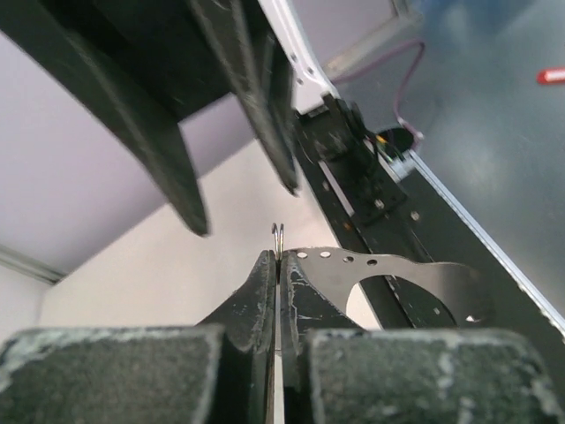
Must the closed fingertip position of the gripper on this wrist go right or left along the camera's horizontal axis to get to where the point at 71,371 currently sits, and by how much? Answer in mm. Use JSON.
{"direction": "left", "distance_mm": 17}

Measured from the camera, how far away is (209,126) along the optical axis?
32.34 inches

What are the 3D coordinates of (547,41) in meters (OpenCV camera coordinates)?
(0.378, -0.242, 0.535)

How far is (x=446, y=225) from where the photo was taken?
471 millimetres

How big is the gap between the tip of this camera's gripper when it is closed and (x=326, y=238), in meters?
0.424

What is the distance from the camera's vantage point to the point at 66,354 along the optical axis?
3.3 centimetres

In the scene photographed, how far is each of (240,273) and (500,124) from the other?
0.438 m

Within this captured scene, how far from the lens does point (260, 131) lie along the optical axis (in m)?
0.154

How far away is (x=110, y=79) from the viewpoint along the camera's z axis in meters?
0.157

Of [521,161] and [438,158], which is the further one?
[438,158]

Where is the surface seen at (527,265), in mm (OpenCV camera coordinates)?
(262, 57, 401)

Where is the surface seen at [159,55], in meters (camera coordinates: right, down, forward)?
(-0.059, -0.075, 0.182)

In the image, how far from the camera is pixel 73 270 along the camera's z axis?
97.8 cm

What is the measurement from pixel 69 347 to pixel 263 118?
0.131 metres

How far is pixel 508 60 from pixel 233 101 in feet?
1.636

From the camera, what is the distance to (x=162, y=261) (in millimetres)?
745

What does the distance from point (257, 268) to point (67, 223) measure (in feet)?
2.985

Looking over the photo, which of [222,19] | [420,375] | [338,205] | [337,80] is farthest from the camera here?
[337,80]

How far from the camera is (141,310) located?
703 millimetres

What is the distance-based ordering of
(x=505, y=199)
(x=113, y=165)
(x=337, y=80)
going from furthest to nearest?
1. (x=113, y=165)
2. (x=337, y=80)
3. (x=505, y=199)

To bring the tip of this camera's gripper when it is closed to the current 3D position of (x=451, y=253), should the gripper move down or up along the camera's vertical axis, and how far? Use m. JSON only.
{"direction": "down", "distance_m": 0.031}

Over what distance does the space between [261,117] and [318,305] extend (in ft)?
0.290

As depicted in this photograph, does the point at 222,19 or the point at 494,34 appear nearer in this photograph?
the point at 222,19

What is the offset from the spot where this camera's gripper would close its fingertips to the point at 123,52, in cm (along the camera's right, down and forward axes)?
(-7.3, -9.2, 2.6)

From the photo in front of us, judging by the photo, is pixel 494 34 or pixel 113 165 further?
pixel 113 165

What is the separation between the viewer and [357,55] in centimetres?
76.0

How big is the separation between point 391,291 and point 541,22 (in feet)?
1.523
